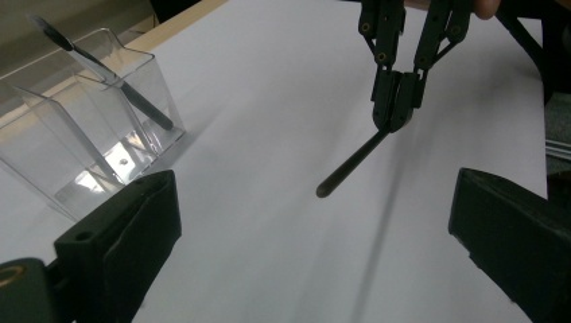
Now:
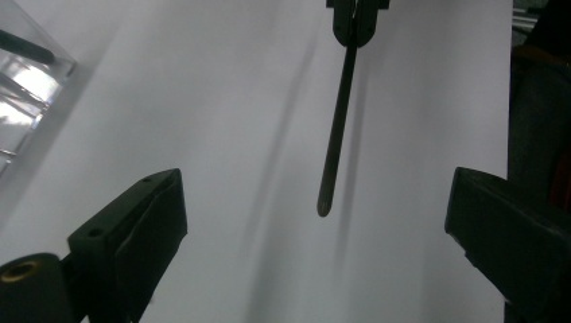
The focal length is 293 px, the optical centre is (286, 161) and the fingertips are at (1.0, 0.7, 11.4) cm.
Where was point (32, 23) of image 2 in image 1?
[169, 99]
